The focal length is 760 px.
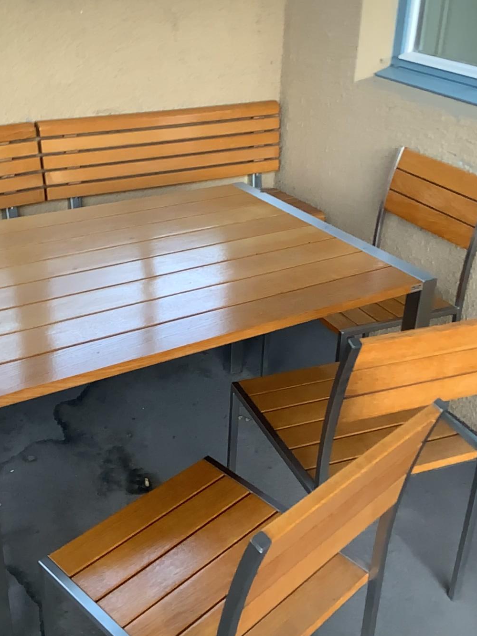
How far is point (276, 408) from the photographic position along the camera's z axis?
1910mm

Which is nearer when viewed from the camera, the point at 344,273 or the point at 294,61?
the point at 344,273

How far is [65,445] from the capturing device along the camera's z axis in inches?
96.1

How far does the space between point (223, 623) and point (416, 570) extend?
41.1 inches

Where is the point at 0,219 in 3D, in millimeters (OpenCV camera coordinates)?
(-695, -288, 2180)

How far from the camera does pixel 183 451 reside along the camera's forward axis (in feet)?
7.98

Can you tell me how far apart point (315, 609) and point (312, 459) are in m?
0.45

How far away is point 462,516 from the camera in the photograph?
6.96 ft

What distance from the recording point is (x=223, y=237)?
2.11m

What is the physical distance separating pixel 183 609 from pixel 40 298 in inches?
30.6

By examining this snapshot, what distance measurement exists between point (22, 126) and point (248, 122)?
0.98m

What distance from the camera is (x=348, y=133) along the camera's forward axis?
2.95m

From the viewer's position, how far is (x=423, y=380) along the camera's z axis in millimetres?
1530

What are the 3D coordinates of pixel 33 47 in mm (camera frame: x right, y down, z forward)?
(-768, -1012, 2768)

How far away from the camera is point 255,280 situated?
187cm

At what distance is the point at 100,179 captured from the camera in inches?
120

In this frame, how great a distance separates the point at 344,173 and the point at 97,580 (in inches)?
81.0

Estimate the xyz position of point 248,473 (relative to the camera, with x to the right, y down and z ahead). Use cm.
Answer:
(3, 48, 239)

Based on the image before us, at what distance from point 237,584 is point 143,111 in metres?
2.44
